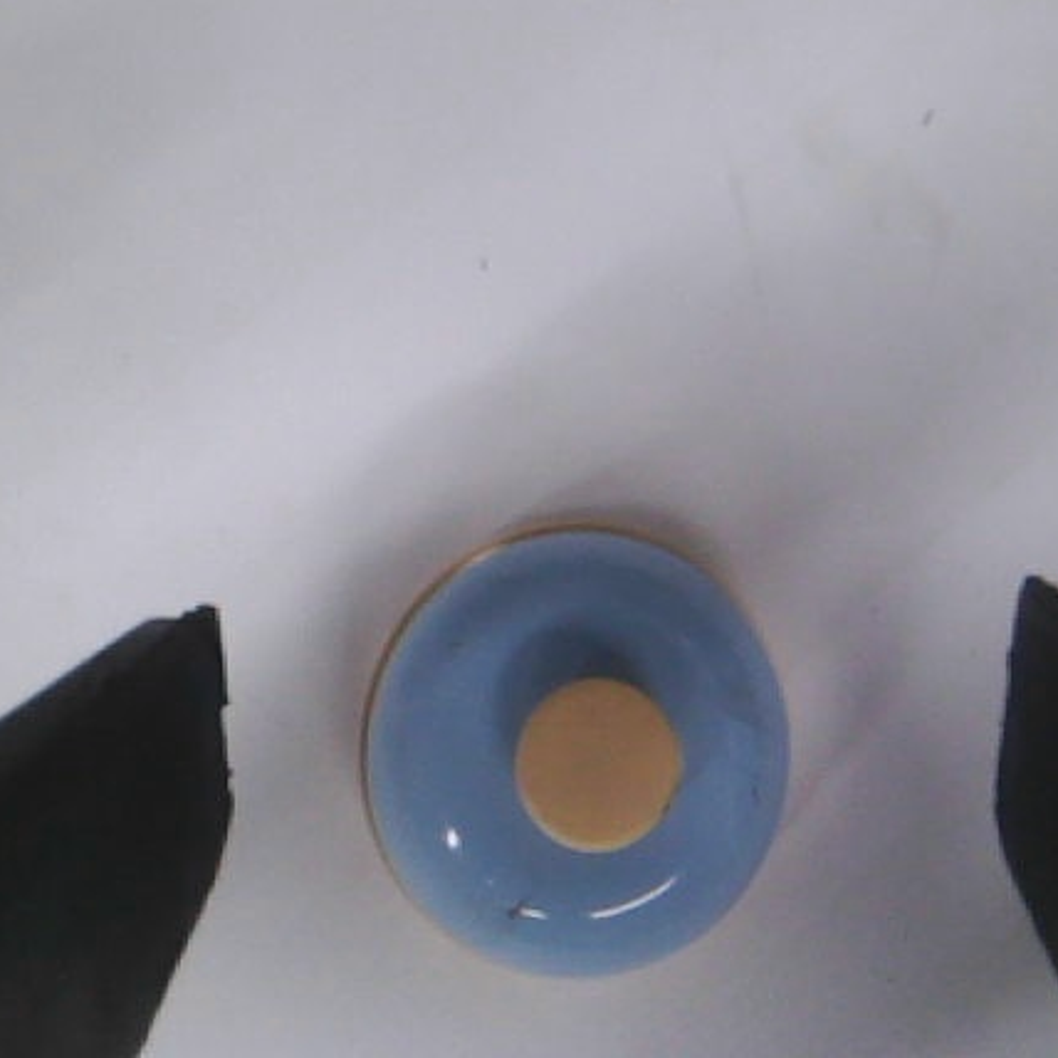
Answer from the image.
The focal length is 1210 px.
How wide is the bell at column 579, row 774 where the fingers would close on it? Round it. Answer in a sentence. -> The bell at column 579, row 774 is approximately 6 cm in width.
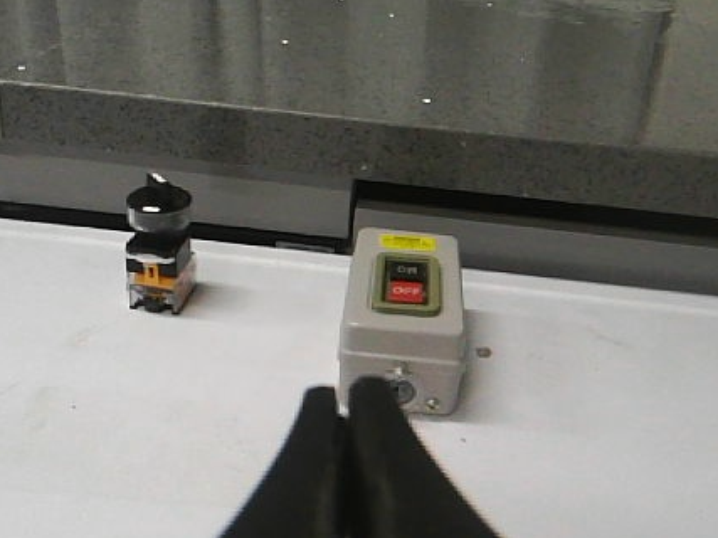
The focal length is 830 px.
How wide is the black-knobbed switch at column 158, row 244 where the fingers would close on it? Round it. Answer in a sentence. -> The black-knobbed switch at column 158, row 244 is approximately 3 cm in width.
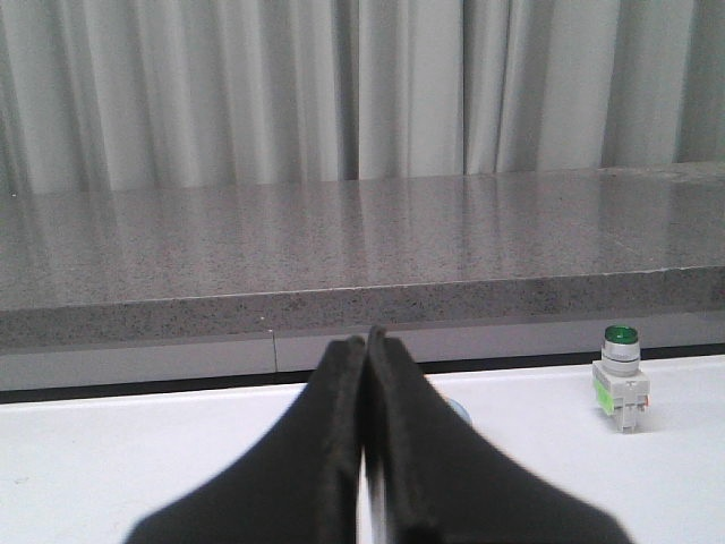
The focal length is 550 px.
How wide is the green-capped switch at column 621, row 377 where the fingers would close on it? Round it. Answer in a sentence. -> The green-capped switch at column 621, row 377 is approximately 4 cm in width.
